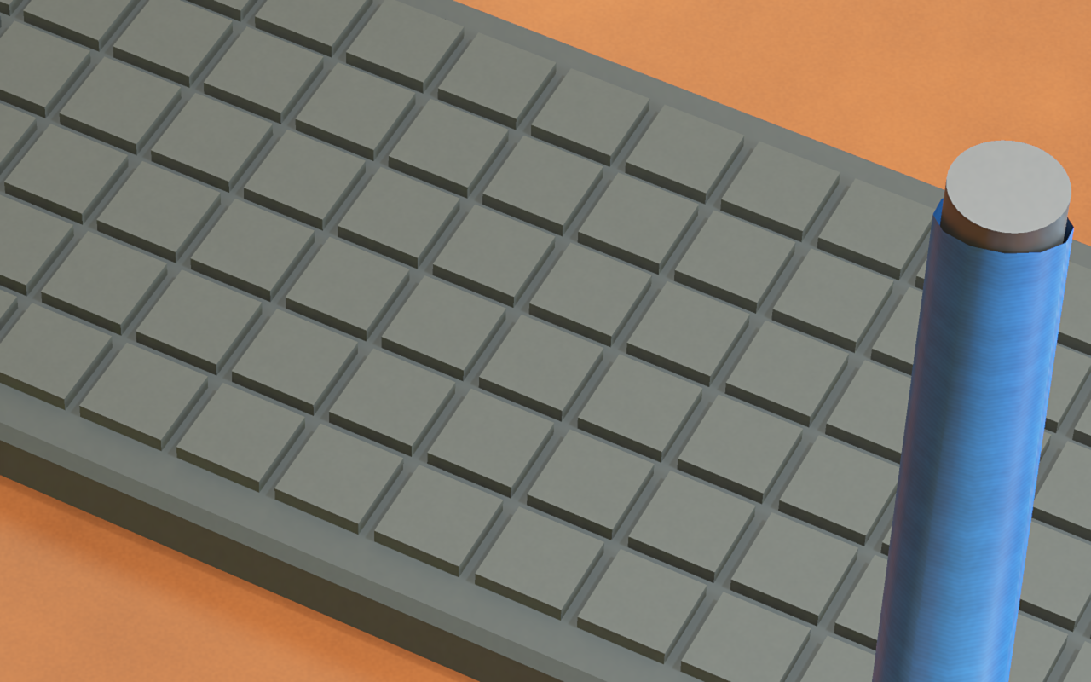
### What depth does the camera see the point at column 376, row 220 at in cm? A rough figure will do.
81 cm

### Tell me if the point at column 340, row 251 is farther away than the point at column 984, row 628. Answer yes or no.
yes

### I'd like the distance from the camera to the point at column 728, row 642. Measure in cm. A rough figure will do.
75 cm

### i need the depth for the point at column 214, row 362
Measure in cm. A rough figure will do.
79 cm

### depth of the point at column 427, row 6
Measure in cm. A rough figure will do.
85 cm

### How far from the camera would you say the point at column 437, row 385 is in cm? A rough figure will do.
78 cm

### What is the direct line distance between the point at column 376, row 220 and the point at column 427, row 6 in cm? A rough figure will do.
6 cm

